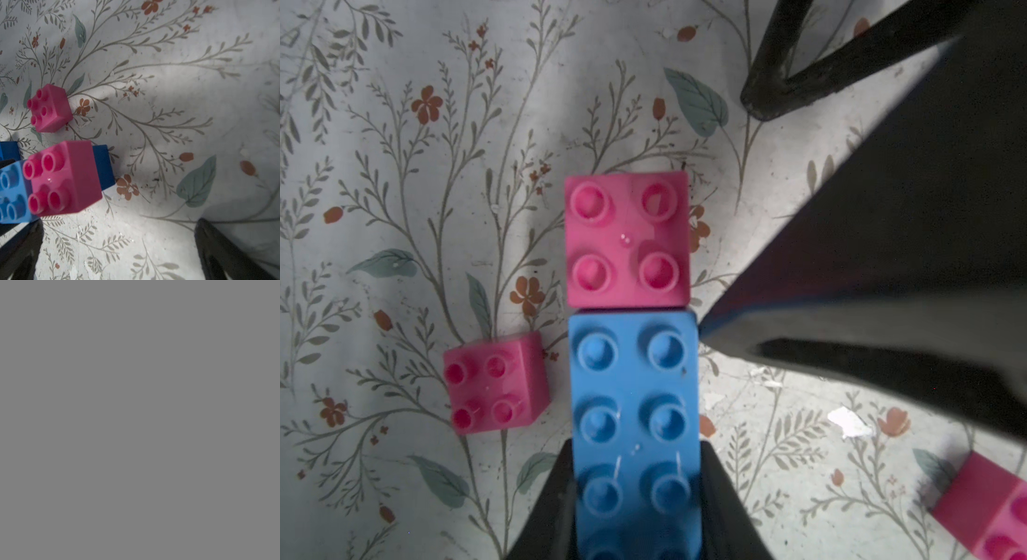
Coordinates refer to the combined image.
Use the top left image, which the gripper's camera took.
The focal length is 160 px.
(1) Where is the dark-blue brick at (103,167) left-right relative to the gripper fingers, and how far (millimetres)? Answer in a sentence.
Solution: The left/right displacement of the dark-blue brick at (103,167) relative to the tool tip is 14 millimetres left.
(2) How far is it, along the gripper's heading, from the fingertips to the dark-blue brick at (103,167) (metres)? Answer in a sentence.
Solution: In the gripper's forward direction, the gap from the tips to the dark-blue brick at (103,167) measures 0.035 metres.
